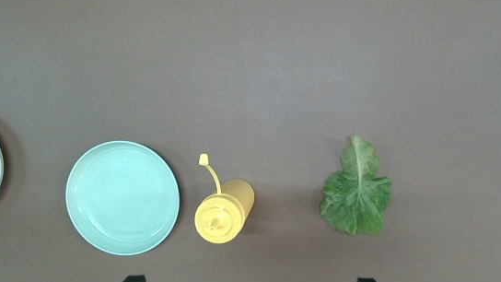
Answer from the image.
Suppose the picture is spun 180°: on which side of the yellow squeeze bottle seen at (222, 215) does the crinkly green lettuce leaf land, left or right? left
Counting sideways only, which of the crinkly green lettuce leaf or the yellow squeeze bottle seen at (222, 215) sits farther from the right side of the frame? the yellow squeeze bottle
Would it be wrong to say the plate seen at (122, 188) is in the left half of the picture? no
